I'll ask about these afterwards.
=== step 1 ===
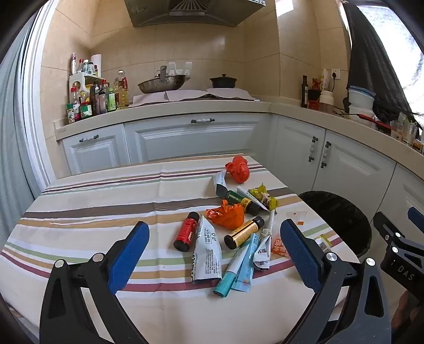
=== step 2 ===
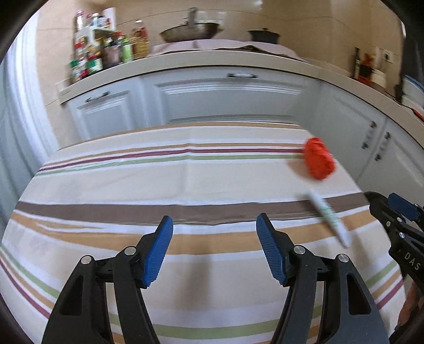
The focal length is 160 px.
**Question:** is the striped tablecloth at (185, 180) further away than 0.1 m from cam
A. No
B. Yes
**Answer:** B. Yes

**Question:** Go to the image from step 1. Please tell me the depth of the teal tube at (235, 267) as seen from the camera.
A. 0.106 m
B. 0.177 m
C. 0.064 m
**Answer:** B. 0.177 m

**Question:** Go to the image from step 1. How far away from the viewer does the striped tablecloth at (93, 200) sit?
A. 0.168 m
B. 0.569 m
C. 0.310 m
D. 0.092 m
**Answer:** C. 0.310 m

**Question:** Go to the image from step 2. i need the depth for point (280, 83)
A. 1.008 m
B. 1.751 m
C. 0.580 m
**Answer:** C. 0.580 m

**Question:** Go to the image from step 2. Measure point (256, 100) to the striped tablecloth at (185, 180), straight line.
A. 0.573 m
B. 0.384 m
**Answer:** A. 0.573 m

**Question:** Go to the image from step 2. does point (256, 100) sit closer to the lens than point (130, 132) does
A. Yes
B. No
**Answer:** B. No

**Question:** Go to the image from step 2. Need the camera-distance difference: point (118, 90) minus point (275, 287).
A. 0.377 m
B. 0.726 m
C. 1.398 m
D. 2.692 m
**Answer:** A. 0.377 m

